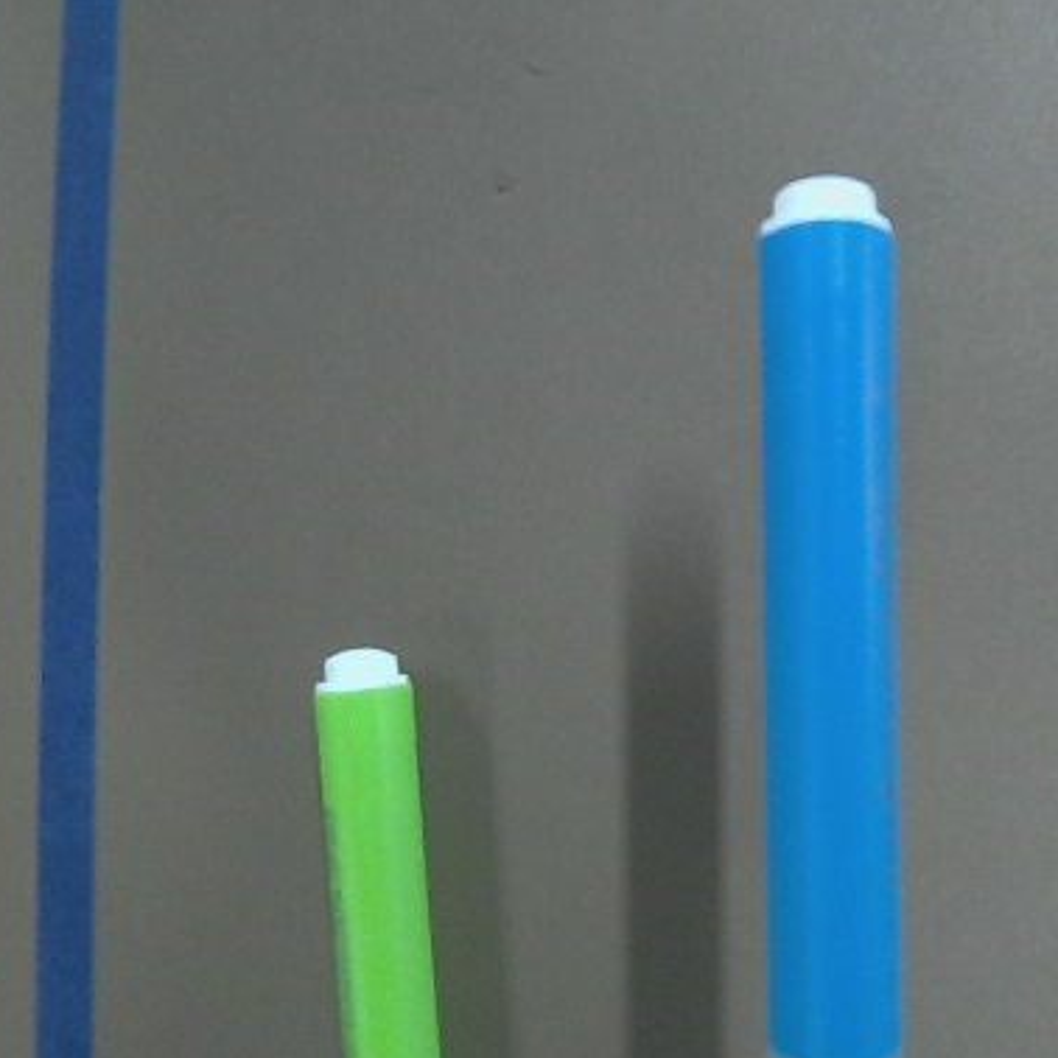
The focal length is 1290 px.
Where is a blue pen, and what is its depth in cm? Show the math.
Location: (827, 673)
Endpoints: (765, 690), (897, 689)
Span in the image = √((897 − 765)² + (690 − 689)²) = 132 px
Real span ≈ 1.3 cm
Distance = focal length × real span / span in the image = 1290 × 1.3 / 132 = 12.7 cm
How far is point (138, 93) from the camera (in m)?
0.220
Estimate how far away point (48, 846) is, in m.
0.214
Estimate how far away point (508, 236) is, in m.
0.216
